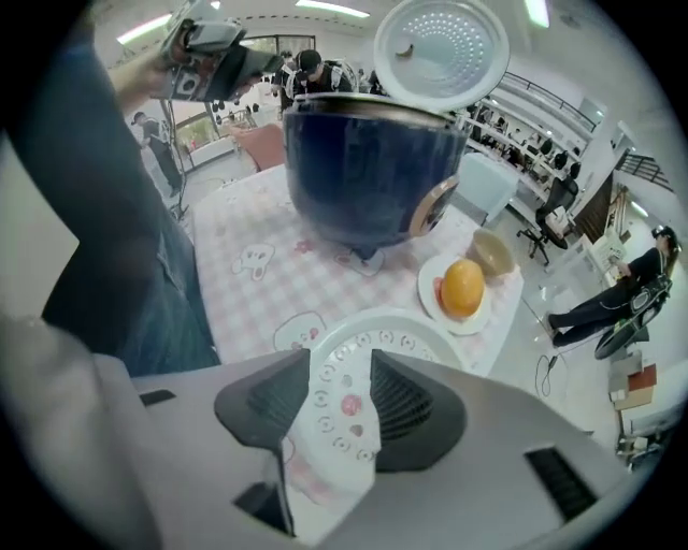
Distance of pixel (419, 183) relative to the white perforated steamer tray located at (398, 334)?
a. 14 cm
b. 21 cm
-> b.
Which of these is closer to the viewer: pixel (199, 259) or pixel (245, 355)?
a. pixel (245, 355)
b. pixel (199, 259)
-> a.
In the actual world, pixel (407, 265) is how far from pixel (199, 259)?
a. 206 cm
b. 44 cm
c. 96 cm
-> b.
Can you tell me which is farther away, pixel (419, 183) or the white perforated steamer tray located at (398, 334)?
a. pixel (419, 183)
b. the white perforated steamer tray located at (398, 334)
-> b.
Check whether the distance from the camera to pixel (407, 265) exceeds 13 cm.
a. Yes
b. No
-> a.
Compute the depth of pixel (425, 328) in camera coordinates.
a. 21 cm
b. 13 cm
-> a.
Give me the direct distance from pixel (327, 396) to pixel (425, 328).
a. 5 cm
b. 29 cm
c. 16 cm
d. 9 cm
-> c.
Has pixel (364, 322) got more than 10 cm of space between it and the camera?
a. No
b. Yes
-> b.
